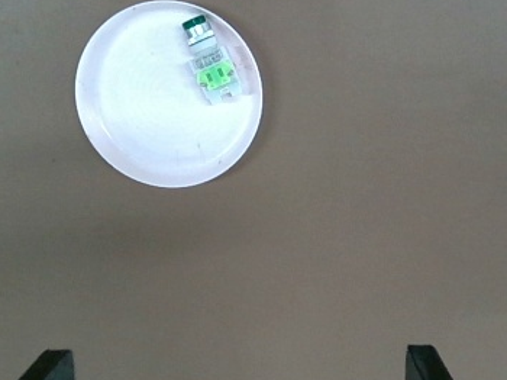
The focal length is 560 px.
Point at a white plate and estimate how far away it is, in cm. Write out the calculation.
Pixel: (148, 119)
Endpoints: (168, 0), (168, 186)
Size in the image = 186 - 0 = 186 px
Real size ≈ 18.5 cm
Depth = focal length × real size / size in the image = 560 × 18.5 / 186 = 55.7 cm
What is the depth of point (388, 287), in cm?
61.0
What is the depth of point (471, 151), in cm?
57.6
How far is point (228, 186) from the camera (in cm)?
59.0
